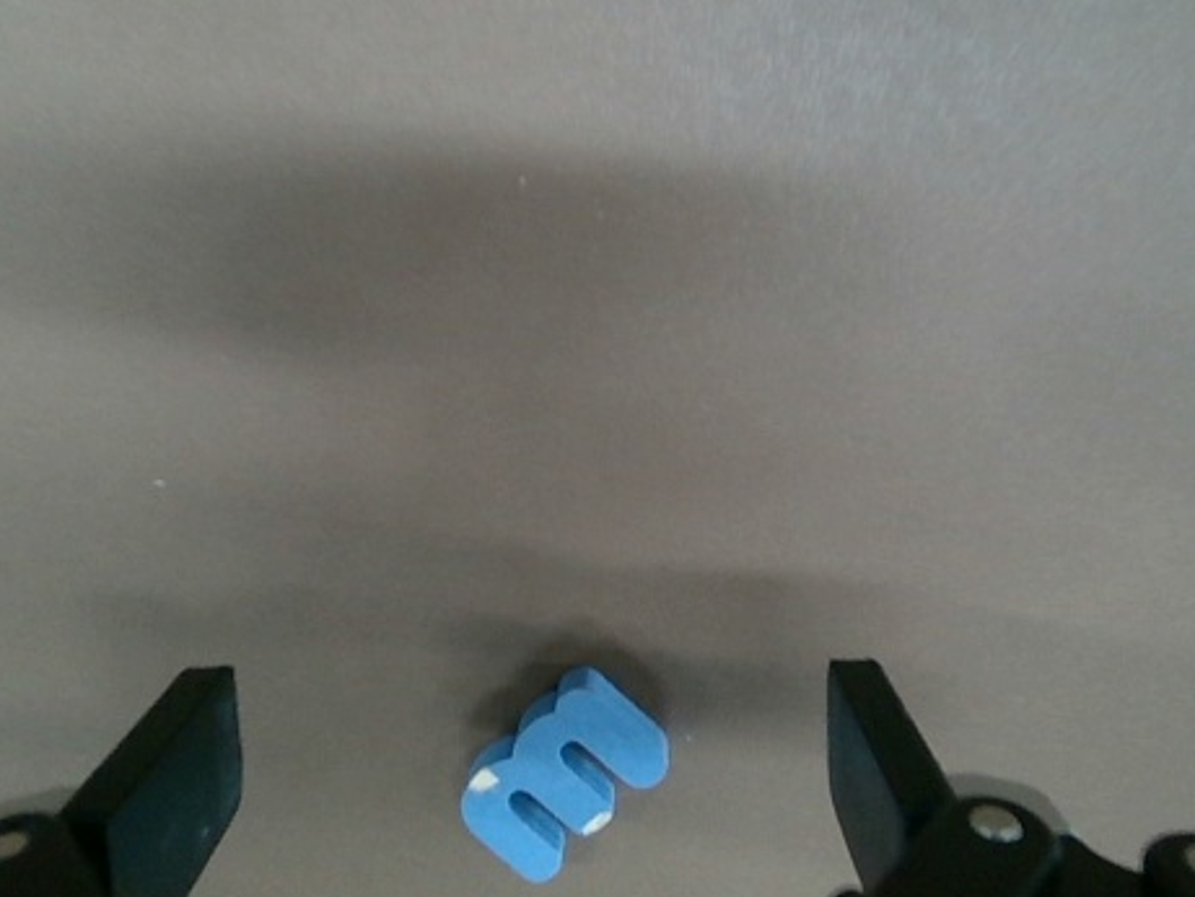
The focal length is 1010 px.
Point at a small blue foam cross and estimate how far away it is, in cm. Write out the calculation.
Pixel: (537, 781)
Edge pixels: (486, 843), (637, 705)
Size in pixels = √((637 − 486)² + (843 − 705)²) = 205 px
True size ≈ 3.8 cm
Depth = focal length × true size ÷ size in pixels = 1010 × 3.8 ÷ 205 = 18.7 cm
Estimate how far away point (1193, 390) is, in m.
0.169
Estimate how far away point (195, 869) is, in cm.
13.3
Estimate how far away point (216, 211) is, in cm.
16.9
